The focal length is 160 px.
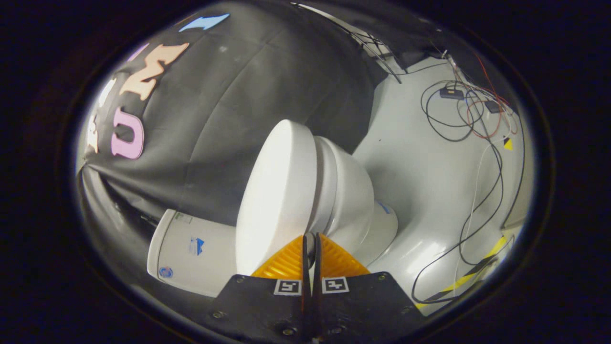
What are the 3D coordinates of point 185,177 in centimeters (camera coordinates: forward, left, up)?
(47.1, 48.5, 0.2)

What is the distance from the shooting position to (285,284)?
0.06 m

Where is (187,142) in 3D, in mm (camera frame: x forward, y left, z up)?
(401, 414, 139)

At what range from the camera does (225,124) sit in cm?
40.7

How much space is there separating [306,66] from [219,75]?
27.4 centimetres

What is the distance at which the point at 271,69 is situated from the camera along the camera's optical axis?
0.35 meters

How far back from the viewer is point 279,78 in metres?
0.37

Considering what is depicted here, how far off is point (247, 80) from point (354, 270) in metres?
0.53

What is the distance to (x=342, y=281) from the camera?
0.200 feet

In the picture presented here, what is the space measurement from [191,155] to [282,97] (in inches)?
15.11

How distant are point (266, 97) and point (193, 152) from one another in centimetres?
32.6

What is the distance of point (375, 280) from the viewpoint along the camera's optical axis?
5.8cm

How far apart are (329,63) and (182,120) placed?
0.53 m

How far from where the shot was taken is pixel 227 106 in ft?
1.24

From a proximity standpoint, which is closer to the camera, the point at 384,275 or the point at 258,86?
the point at 384,275

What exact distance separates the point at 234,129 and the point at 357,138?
0.41 meters

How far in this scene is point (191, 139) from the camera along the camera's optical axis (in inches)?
15.69

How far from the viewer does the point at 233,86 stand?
349 millimetres

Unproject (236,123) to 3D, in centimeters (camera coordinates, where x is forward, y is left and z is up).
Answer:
(41.4, 22.3, 19.3)
